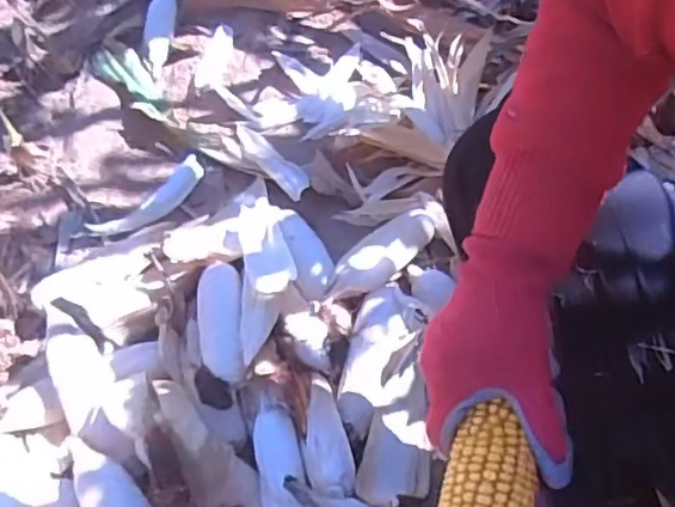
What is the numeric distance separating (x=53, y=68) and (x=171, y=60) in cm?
20.4

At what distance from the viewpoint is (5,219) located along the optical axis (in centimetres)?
108.2

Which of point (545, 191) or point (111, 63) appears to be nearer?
point (545, 191)

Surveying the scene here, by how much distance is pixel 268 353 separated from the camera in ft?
2.729

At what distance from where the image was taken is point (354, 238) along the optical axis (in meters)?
0.962

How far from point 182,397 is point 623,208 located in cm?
51.9

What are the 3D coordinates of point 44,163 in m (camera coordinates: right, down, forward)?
(-0.458, -0.146, 1.145)

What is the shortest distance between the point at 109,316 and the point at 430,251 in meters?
0.422

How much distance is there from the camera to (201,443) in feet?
2.360

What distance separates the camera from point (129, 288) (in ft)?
3.002

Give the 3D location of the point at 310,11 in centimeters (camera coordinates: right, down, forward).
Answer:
(-5.0, -45.1, 126.3)

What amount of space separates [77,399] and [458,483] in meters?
0.559

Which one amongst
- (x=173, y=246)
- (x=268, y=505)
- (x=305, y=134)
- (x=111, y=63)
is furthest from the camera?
(x=111, y=63)

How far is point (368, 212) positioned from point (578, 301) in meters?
0.505

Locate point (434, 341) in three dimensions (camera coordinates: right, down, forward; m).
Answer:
(0.059, 0.052, 0.412)

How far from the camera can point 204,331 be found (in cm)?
82.4

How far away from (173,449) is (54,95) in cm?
79.4

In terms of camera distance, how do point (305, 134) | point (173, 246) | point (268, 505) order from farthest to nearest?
point (305, 134) > point (173, 246) > point (268, 505)

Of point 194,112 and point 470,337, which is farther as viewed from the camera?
point 194,112

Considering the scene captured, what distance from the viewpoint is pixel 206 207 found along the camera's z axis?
3.413ft

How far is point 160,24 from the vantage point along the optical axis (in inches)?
51.62

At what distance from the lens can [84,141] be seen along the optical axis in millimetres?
1172
